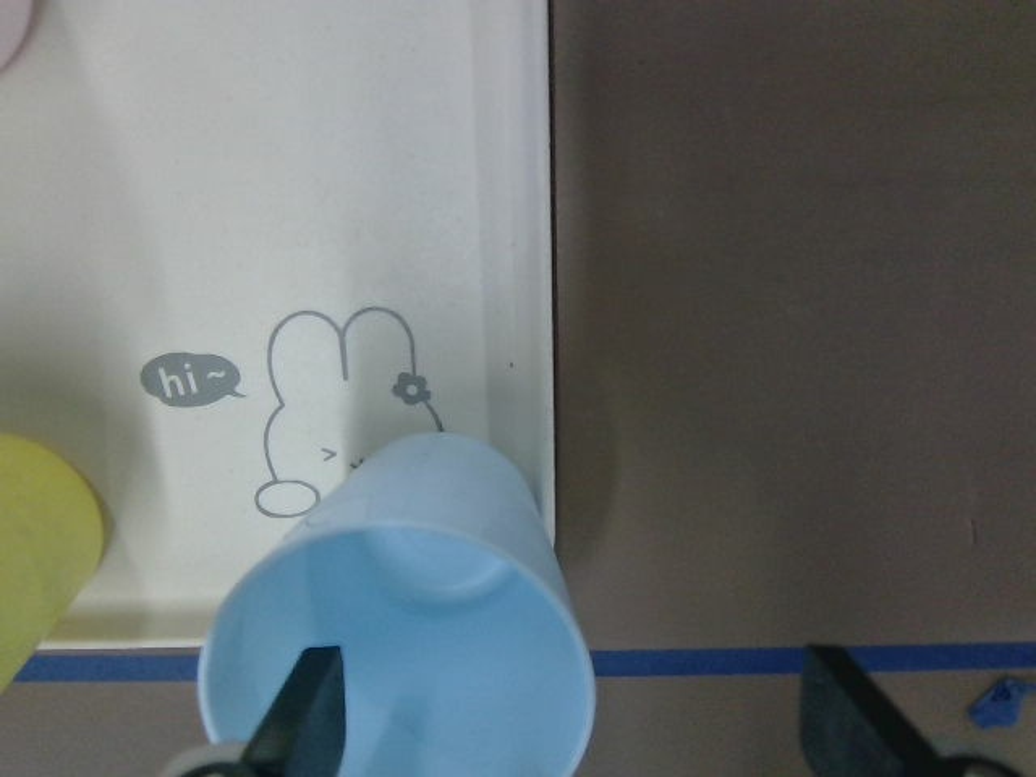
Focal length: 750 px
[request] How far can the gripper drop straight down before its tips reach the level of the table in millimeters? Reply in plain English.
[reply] To bring its tips level with the table, the hand must descend 66 millimetres.
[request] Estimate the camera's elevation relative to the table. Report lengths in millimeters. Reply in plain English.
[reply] The camera is 199 millimetres above the table.
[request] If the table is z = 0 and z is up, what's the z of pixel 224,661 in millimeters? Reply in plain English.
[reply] Pixel 224,661 is 77 millimetres above the table.
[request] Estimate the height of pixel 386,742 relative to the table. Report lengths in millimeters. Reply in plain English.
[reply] Relative to the table, the height of pixel 386,742 is 64 millimetres.
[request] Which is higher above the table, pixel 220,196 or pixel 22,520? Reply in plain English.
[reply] The one that's higher is pixel 22,520.
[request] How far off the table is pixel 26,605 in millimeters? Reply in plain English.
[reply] Pixel 26,605 is 43 millimetres above the table.
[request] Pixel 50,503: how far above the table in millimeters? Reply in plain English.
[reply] Relative to the table, the height of pixel 50,503 is 21 millimetres.
